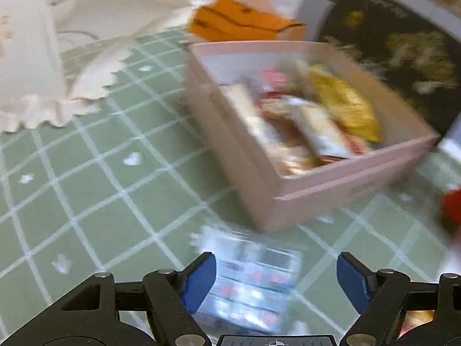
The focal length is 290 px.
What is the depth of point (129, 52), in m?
0.357
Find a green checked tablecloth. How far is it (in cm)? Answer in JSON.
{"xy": [80, 183], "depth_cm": 20.5}
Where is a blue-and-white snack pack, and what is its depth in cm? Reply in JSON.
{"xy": [249, 282], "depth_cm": 18.0}
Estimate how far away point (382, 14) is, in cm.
30.1
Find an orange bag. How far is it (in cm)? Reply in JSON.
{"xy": [243, 19], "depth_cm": 35.4}
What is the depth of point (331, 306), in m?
0.194
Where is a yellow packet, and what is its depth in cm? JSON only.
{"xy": [345, 105], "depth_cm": 28.4}
